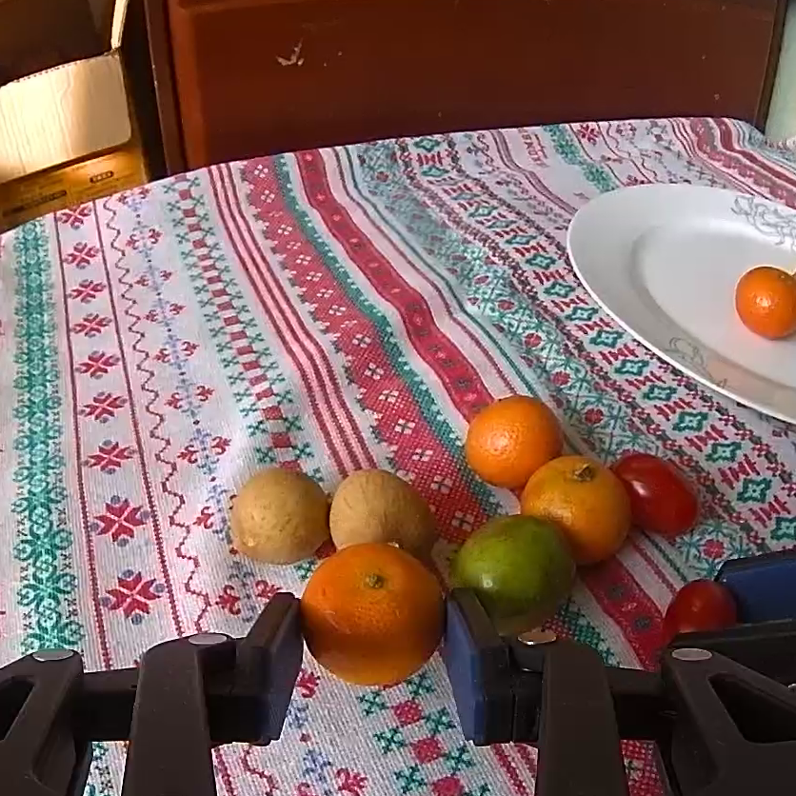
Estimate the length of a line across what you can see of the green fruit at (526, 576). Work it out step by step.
Real size ≈ 2.9 cm
Opposite edges: (477, 529), (559, 609)
Size in pixels = √((559 - 477)² + (609 - 529)²) = 115 px
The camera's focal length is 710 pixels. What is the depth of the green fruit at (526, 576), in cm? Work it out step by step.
Distance = focal length · real size / size in pixels = 710 · 2.9 / 115 = 17.9 cm
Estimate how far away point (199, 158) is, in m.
0.373
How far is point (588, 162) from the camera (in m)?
0.406
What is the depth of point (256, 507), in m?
0.185
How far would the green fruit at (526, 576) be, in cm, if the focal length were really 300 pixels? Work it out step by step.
Distance = focal length · real size / size in pixels = 300 · 2.9 / 115 = 7.6 cm
